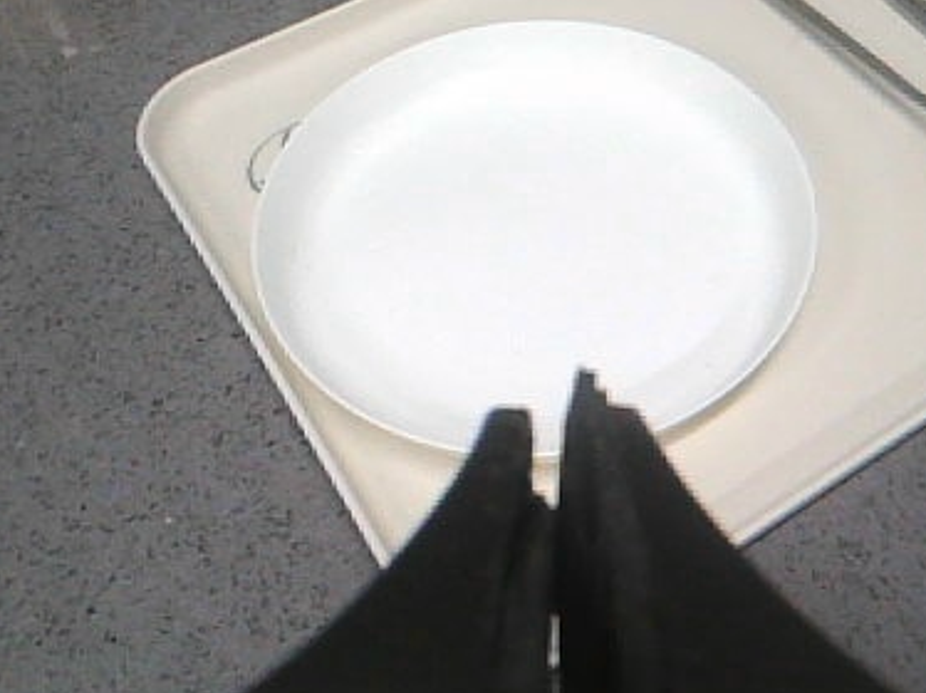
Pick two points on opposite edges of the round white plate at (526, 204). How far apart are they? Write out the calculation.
Actual span ≈ 18.1 cm
Edge pixels: (259, 222), (812, 252)
Span in the image = √((812 - 259)² + (252 - 222)²) = 554 px
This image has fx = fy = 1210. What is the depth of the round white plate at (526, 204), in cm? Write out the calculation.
Distance from the camera = focal length · actual span / span in the image = 1210 · 18.1 / 554 = 39.5 cm
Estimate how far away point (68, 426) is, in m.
0.38
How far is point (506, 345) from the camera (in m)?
0.38
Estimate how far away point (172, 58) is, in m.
0.48
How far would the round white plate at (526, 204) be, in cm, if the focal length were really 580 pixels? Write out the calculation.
Distance from the camera = focal length · actual span / span in the image = 580 · 18.1 / 554 = 18.9 cm
